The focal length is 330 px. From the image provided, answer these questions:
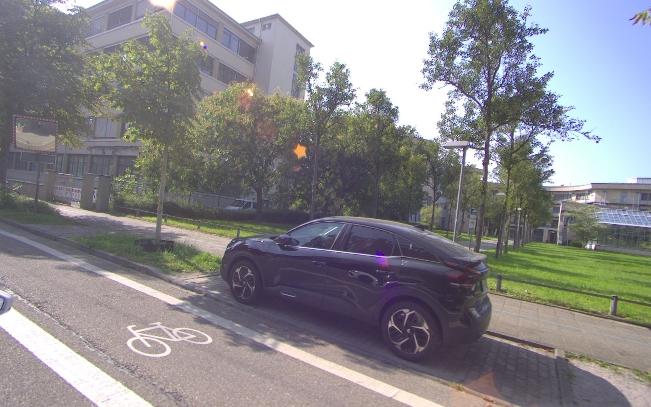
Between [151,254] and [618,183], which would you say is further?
[618,183]

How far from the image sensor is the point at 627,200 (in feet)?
259

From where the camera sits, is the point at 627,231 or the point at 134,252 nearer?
the point at 134,252

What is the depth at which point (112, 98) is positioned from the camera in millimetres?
6571

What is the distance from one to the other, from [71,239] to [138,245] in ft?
7.22

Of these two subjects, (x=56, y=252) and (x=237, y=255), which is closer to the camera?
(x=237, y=255)

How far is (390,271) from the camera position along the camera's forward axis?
400cm

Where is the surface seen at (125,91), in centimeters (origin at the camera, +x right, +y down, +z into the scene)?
(-421, -243, 700)

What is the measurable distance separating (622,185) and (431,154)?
78.9m

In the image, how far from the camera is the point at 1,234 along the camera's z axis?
28.5ft

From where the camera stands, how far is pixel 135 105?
22.2 feet

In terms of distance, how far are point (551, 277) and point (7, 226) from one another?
57.5 ft

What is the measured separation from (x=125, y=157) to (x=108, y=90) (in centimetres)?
3098

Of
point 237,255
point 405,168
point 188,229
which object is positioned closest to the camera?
point 237,255

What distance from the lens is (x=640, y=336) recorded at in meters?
5.76

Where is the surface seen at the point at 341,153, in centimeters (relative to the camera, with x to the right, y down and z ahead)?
(91, -348, 2035)

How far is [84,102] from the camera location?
50.2 ft

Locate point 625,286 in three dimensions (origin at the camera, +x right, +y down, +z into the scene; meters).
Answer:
(10.21, 2.44, 11.43)

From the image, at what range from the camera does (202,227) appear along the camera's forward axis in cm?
1474

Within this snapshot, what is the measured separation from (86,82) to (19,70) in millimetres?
9790

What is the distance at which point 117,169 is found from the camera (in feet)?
114

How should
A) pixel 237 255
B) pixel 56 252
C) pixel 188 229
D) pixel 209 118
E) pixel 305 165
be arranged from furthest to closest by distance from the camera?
1. pixel 305 165
2. pixel 209 118
3. pixel 188 229
4. pixel 56 252
5. pixel 237 255

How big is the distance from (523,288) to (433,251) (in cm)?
586
